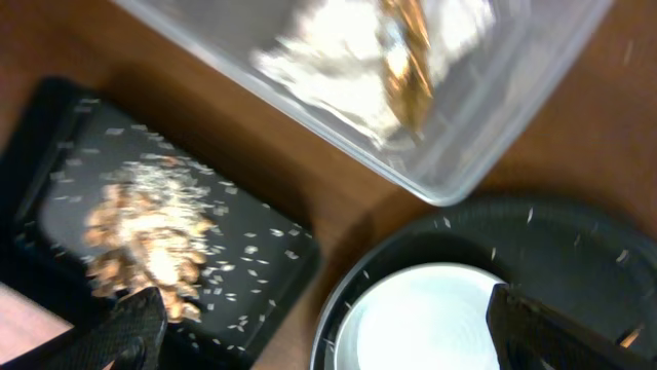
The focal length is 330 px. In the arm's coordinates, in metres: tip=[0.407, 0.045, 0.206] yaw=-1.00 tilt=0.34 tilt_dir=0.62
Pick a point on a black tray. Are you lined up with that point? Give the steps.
Black tray: at (78, 138)
Where the gripper would land: (331, 195)
Offset right in the image ≈ -0.232 m
Offset up in the image ≈ 0.050 m
Image right, in the arm's axes = (cos(yaw), sin(yaw)) = (cos(-1.00), sin(-1.00)) = (0.540, -0.841)
Image up, in the arm's axes = (-sin(yaw), cos(yaw)) = (0.841, 0.540)
Move = offset right × image right + offset up × image up = -0.232 × (0.540, -0.841) + 0.050 × (0.841, 0.540) = (-0.083, 0.222) m
Target = tip + move = (0.407, 0.045) + (-0.083, 0.222) = (0.324, 0.267) m
Distance to move = √((-0.083)² + 0.222²) = 0.237 m
Lined up (within 0.02 m)? 0.237 ≥ 0.02, so no
